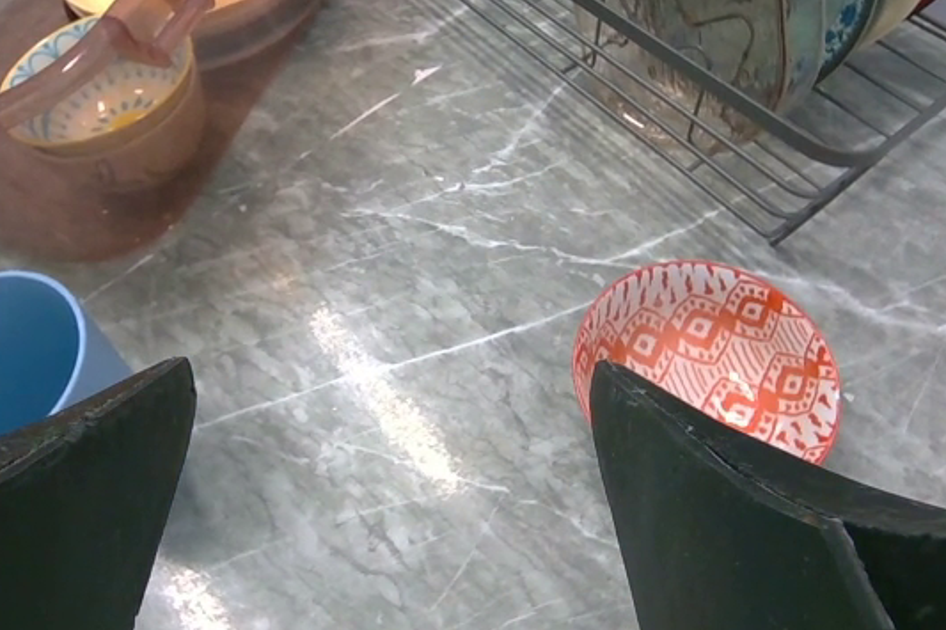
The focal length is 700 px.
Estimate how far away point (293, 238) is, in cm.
44.3
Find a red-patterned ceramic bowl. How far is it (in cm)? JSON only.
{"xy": [701, 329], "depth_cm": 36.3}
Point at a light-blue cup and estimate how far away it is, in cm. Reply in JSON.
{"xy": [2, 352], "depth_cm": 31.7}
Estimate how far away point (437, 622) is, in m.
0.328
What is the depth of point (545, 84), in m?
0.485
